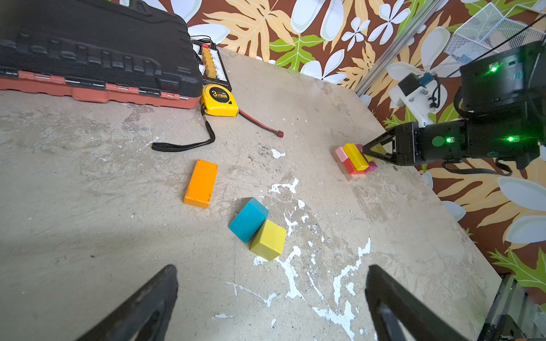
Q1. the yellow brick at x=357, y=159 less than 0.2 meters from the end effector fingertips
A) No
B) Yes
A1. A) No

Q2. Is the yellow cube at x=268, y=243 less than 0.2 meters away from the gripper tips or not?
A) Yes
B) No
A2. A) Yes

